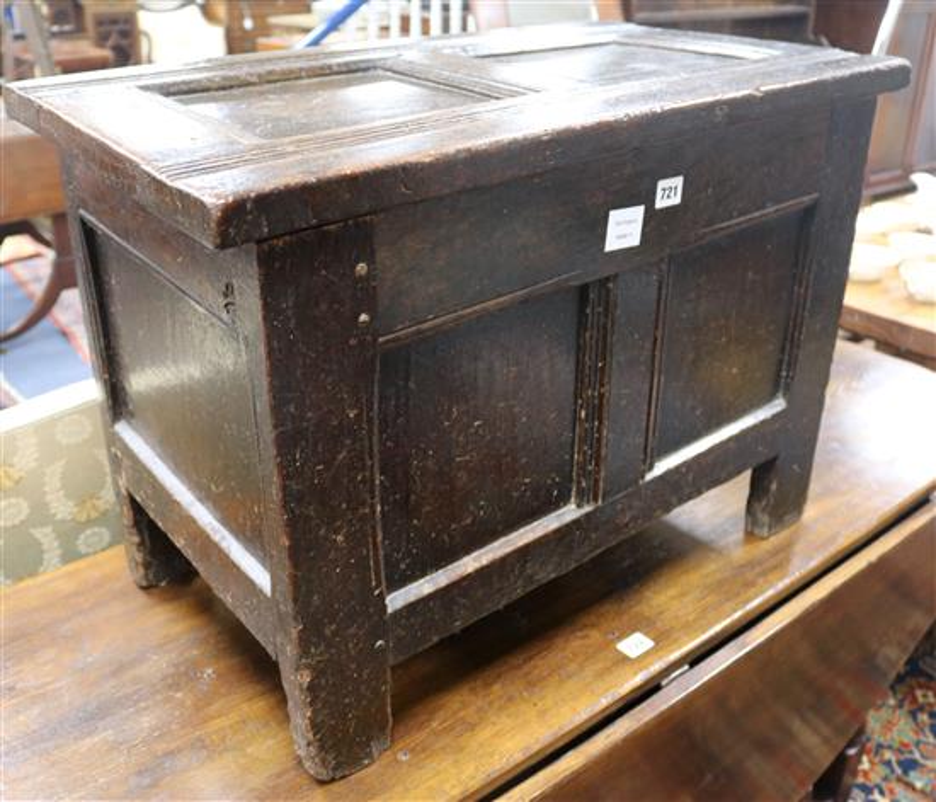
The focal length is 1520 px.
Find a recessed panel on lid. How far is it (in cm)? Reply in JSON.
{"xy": [324, 104], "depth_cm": 142.9}
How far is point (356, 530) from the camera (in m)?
1.309
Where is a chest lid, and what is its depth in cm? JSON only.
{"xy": [414, 120], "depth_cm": 130.3}
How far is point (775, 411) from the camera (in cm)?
167.2
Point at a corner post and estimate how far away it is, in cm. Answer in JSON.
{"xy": [322, 491], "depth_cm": 127.1}
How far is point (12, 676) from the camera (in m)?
1.539
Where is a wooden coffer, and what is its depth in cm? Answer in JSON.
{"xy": [448, 319], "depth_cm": 130.1}
